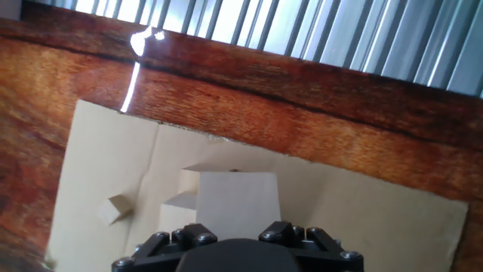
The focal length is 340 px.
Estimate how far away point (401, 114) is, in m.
0.440
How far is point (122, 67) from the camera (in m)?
0.536
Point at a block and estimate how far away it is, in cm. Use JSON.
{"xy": [178, 208], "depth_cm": 38.2}
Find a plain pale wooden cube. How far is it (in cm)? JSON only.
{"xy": [116, 208], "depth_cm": 50.2}
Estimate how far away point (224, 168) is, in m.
0.493
